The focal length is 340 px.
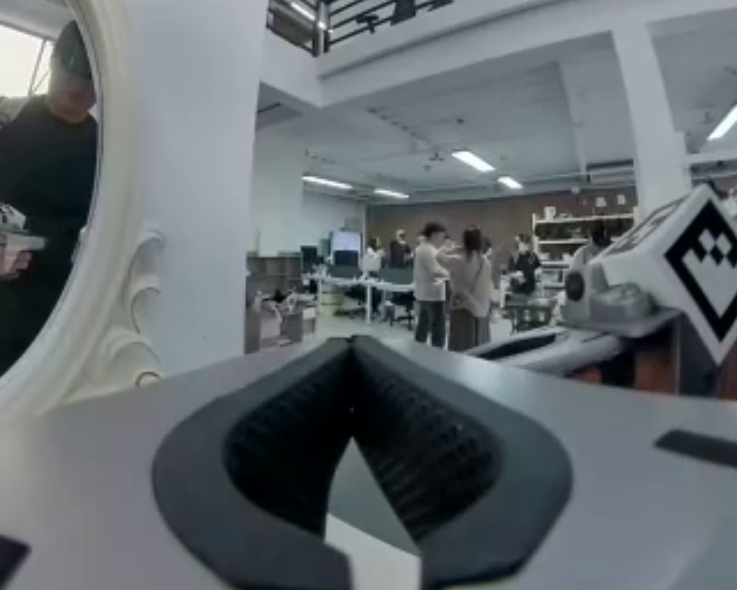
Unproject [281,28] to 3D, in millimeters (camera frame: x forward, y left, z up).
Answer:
(2184, 719, 2119)

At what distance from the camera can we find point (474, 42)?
1716 millimetres

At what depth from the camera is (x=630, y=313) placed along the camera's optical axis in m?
0.156

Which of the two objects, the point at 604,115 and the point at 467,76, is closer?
the point at 467,76

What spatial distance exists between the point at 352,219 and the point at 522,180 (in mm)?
2302

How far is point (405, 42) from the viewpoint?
1926mm

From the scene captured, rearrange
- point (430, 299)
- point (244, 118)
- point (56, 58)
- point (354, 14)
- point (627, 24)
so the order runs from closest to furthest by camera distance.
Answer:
point (56, 58) → point (244, 118) → point (627, 24) → point (354, 14) → point (430, 299)

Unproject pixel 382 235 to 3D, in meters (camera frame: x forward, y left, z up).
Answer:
(4.700, -0.191, 0.802)

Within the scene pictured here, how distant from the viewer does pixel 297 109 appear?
2.552 metres

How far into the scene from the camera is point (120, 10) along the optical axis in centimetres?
25.7

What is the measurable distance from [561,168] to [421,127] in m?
2.163

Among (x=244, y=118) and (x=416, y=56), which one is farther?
(x=416, y=56)

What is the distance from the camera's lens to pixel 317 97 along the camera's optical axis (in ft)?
8.154

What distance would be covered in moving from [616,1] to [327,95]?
2176 millimetres

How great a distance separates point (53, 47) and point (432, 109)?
3.062 meters

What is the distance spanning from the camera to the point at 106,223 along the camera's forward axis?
322 mm

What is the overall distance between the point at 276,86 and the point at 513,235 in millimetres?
3383

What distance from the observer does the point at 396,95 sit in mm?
2285

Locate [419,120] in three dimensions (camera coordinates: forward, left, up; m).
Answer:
(3.022, -0.512, 1.654)

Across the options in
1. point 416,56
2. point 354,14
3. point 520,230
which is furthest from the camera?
point 520,230

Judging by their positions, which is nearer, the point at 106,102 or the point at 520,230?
the point at 106,102

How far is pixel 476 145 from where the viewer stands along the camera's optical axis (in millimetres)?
3521

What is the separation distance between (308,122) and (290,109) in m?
0.290
